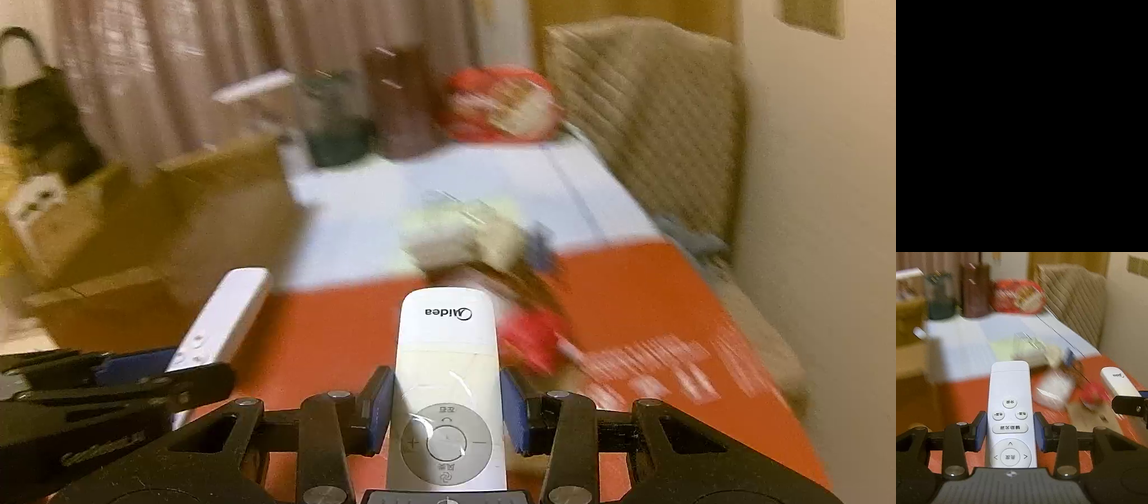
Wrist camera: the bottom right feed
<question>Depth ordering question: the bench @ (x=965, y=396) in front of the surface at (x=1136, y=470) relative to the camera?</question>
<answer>nope</answer>
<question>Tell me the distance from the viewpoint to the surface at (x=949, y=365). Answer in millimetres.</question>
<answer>approximately 415 millimetres</answer>
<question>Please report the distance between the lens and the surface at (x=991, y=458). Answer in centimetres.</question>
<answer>approximately 13.0 centimetres</answer>
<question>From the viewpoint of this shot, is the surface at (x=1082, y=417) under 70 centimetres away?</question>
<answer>yep</answer>
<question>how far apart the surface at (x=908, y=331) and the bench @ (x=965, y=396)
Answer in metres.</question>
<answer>approximately 0.272 metres</answer>
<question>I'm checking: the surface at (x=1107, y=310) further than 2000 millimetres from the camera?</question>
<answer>nope</answer>
